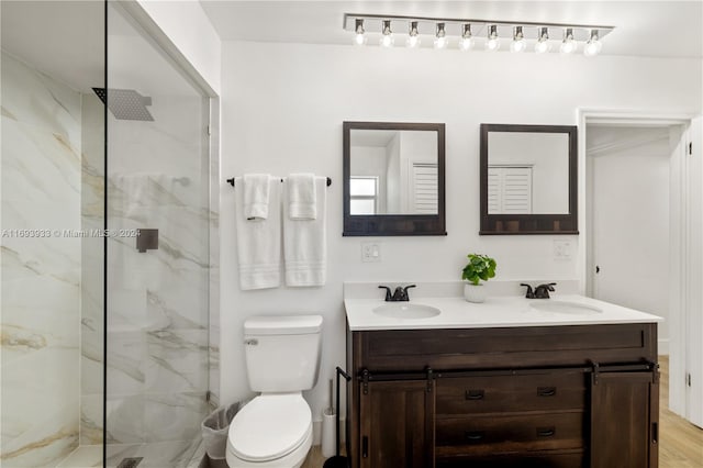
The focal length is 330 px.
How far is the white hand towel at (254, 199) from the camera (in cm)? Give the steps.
Opposite edges: (256, 173), (256, 220)
Physical size ~ 26.1 cm
Size in pixels = 220 - 173 = 47 px
Depth = focal length * physical size / size in pixels = 330 * 26.1 / 47 = 183.3 cm
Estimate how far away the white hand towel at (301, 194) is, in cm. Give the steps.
Opposite edges: (300, 173), (302, 220)
Physical size ~ 26.5 cm
Size in pixels = sqrt((302 - 300)**2 + (220 - 173)**2) = 47 px
Depth = focal length * physical size / size in pixels = 330 * 26.5 / 47 = 186.1 cm
